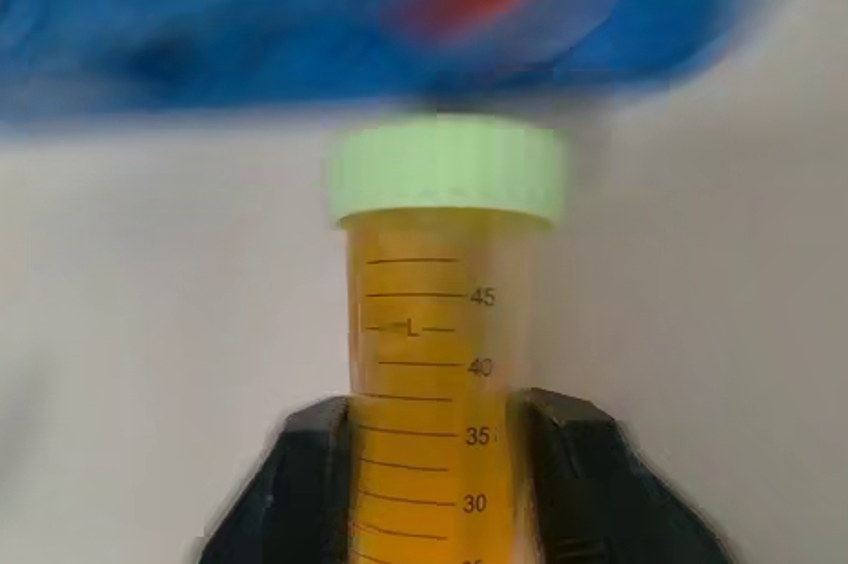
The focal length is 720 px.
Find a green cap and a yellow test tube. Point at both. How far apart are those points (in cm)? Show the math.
Green cap: pixel (448, 162), depth: about 9.0 cm
Yellow test tube: pixel (444, 199), depth: about 9.1 cm
Difference across the image: about 0.4 cm
Depth difference = 9.1 - 9.0 = 0.1 cm
Distance = sqrt(difference across the image^2 + depth difference^2) = sqrt(0.4^2 + 0.1^2) = 0.4 cm
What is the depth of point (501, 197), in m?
0.092
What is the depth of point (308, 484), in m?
0.081
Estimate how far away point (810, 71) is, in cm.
9.4
